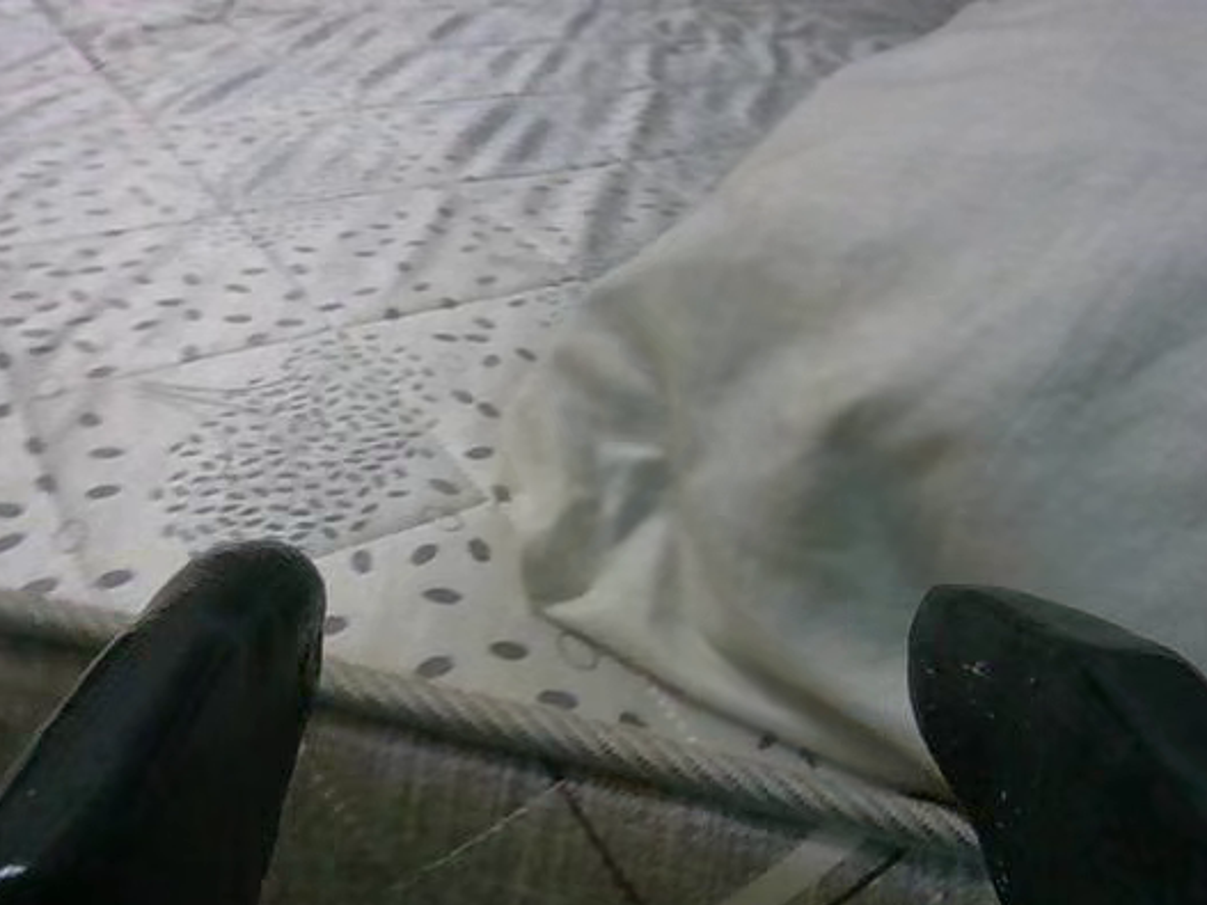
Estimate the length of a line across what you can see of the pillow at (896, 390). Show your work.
Physical size ≈ 16.0 cm
Opposite edges: (896, 51), (896, 784)
Size in the image = 784 − 51 = 733 px
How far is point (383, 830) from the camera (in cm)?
20.4
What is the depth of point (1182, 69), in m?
0.16
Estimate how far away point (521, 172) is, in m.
0.43
